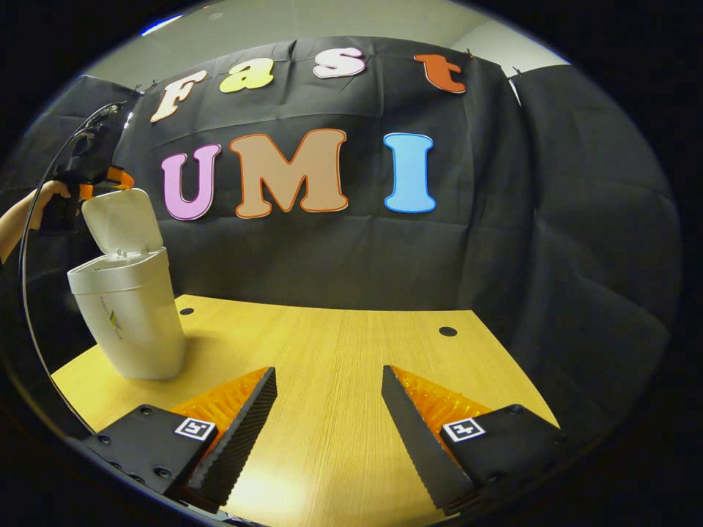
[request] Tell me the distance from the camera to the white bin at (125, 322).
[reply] 25.6 cm
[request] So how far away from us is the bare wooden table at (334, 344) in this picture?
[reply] 55.1 cm
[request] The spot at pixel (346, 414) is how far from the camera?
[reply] 32.3 cm
